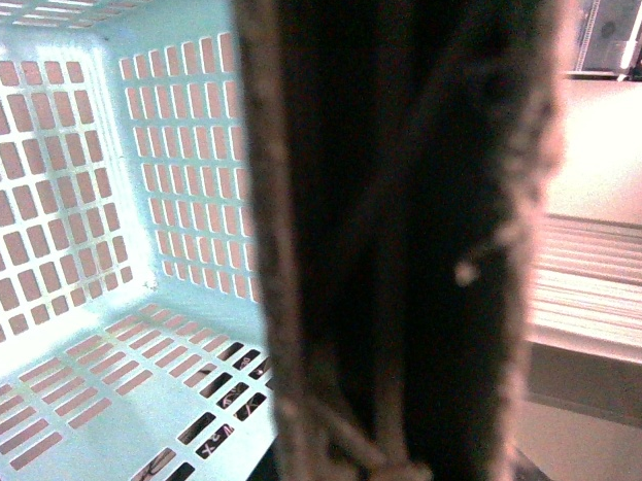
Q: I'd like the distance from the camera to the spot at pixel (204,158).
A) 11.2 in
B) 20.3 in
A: A) 11.2 in
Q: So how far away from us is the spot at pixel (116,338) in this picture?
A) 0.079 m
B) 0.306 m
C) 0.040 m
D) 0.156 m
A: B) 0.306 m
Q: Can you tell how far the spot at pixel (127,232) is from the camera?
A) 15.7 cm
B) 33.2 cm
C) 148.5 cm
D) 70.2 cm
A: B) 33.2 cm
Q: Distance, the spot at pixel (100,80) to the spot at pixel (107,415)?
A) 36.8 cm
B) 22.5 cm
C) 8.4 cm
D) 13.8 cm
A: B) 22.5 cm
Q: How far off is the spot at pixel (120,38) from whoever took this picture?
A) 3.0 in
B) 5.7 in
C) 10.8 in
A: C) 10.8 in
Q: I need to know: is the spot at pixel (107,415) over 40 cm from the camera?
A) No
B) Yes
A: A) No
